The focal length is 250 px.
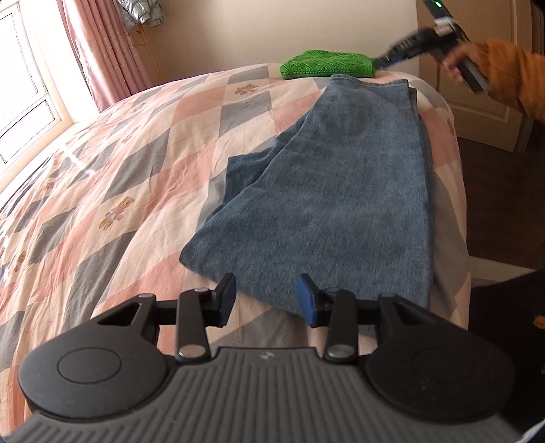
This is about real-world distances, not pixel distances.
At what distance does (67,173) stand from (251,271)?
0.79 m

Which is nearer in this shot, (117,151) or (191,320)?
(191,320)

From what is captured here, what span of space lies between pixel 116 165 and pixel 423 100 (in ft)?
2.37

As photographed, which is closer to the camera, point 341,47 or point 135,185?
point 135,185

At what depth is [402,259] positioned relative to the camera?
0.683 feet

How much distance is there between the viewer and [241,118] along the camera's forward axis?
531 millimetres

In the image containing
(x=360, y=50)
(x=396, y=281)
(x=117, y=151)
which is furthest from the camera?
(x=360, y=50)

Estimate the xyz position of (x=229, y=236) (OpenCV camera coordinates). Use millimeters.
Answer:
(-39, 19, 256)

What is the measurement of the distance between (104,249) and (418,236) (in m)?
0.42

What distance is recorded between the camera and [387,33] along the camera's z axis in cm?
112.6

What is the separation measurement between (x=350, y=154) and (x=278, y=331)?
0.821 ft

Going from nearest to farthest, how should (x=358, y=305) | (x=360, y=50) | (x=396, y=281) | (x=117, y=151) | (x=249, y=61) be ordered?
1. (x=358, y=305)
2. (x=396, y=281)
3. (x=117, y=151)
4. (x=360, y=50)
5. (x=249, y=61)

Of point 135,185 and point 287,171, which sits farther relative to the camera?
point 135,185

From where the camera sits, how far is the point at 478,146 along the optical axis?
1.20m

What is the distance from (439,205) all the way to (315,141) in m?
0.19

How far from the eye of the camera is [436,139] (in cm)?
35.0

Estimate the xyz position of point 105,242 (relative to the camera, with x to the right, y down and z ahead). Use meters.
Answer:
(-0.259, 0.039, 0.344)

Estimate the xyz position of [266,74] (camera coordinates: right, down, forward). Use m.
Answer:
(-0.008, -0.470, 0.745)

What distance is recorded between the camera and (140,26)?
140.0 centimetres

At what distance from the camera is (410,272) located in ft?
0.64

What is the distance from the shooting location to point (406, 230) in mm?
229

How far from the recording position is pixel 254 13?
1327 mm

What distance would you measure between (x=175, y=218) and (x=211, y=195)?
6.1 centimetres
